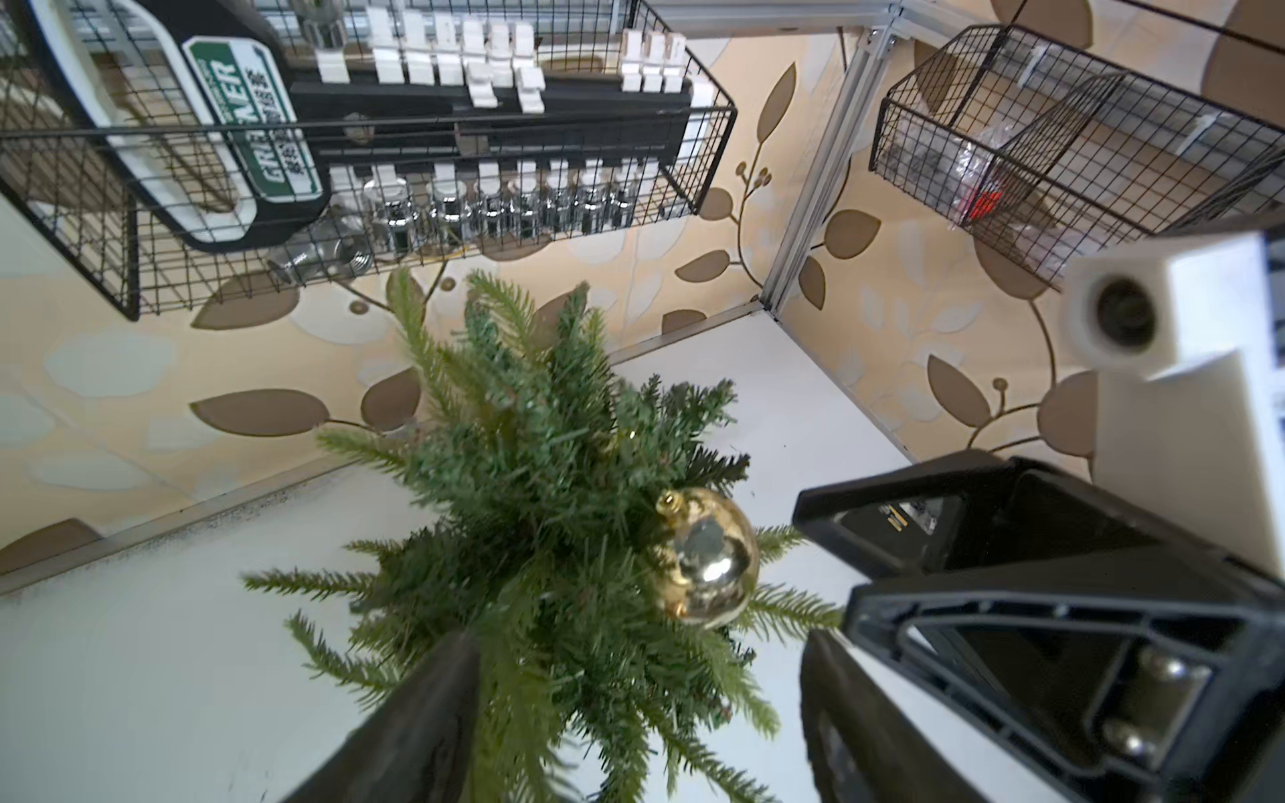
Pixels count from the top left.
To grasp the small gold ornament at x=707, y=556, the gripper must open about 4.5 cm.
